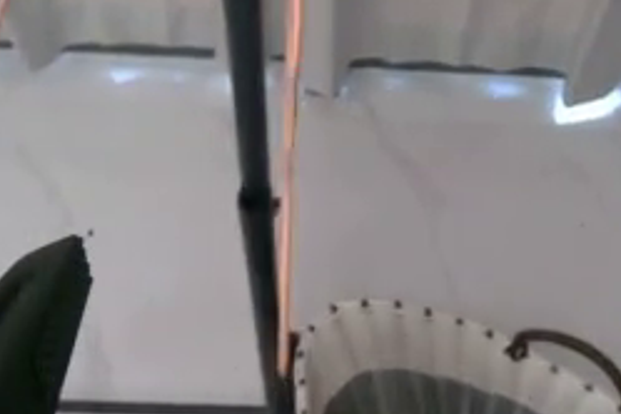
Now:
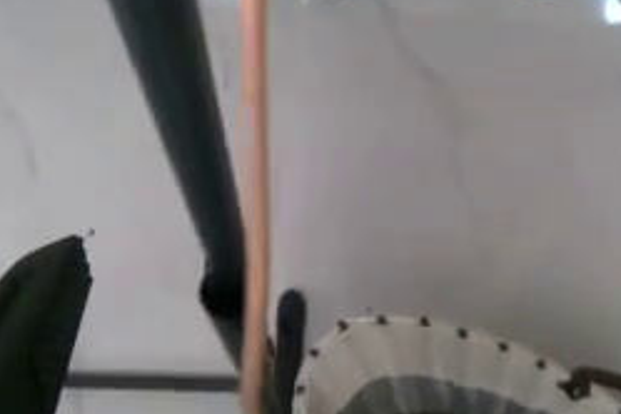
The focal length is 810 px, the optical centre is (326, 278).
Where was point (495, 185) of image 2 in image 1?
[465, 251]
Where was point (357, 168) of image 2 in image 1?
[348, 236]
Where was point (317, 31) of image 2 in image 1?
[314, 128]
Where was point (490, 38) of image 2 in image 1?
[458, 134]
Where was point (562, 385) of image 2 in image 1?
[506, 350]
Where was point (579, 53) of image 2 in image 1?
[534, 147]
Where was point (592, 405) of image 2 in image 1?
[531, 365]
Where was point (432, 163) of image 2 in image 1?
[411, 232]
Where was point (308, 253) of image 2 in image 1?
[305, 305]
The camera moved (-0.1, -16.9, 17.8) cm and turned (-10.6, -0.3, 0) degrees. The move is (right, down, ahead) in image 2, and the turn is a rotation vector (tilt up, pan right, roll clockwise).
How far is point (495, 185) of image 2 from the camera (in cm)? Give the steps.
In image 1: (465, 251)
Lens distortion: small
With the camera's turn undone = (465, 251) rotated by (10.6, 0.3, 0) degrees = (473, 98)
Disparity in y = 98 − 185 = -87 px
Pixels from centre = 98 − 278 = -180 px
Depth = (focal length × move down − pixels from centre × move ahead) / disparity = (810 × (-16.9) − (-180) × 17.8) / (-87) = (-13689 − (-3204)) / (-87) = -10485 / (-87) = 120.5 cm
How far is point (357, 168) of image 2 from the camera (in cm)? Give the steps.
In image 1: (348, 236)
Lens distortion: small
With the camera's turn undone = (348, 236) rotated by (10.6, 0.3, 0) degrees = (353, 82)
Disparity in y = 82 − 168 = -86 px
Pixels from centre = 82 − 278 = -196 px
Depth = (focal length × move down − pixels from centre × move ahead) / disparity = (810 × (-16.9) − (-196) × 17.8) / (-86) = (-13689 − (-3488.8)) / (-86) = -10200.2 / (-86) = 118.6 cm
